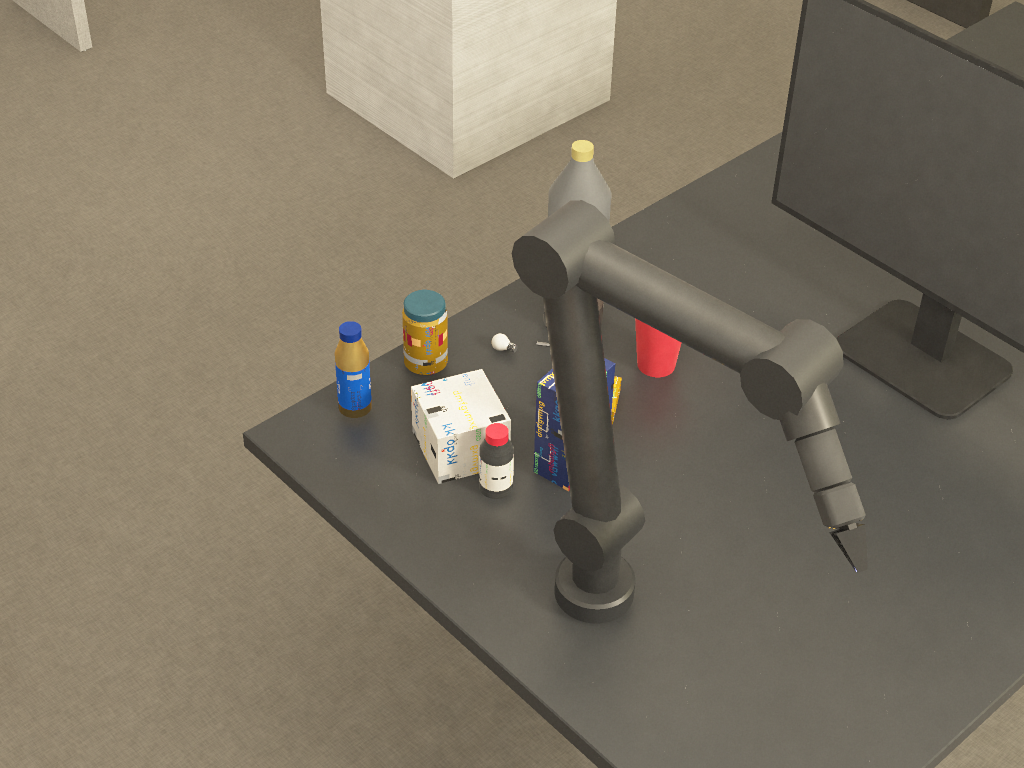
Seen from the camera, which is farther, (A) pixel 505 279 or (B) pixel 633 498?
(A) pixel 505 279

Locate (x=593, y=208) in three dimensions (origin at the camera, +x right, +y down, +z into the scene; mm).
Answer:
(86, -186, 1707)

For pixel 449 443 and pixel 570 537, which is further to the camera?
pixel 449 443

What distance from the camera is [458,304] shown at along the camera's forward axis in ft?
11.487

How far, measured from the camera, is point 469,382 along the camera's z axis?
2184 mm

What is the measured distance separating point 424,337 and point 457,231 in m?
1.457

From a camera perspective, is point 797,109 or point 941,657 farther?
point 797,109

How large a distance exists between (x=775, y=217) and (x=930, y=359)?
398mm

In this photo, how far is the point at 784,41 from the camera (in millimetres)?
4340

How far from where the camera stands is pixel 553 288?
1.694m

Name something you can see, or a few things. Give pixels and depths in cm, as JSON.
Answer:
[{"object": "bulb", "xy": [503, 343], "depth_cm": 234.6}, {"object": "monitor", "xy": [912, 192], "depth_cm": 222.6}]

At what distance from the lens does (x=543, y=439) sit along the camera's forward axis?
2127mm

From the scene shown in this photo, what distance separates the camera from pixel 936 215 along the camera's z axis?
221.2cm

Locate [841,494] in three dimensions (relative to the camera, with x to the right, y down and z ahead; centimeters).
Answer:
(33.6, 11.3, 164.4)

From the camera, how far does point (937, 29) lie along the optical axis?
173.26 inches

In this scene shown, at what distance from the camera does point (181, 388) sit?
3288mm

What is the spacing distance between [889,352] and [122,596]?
4.657 feet

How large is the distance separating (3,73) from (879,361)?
2.693 m
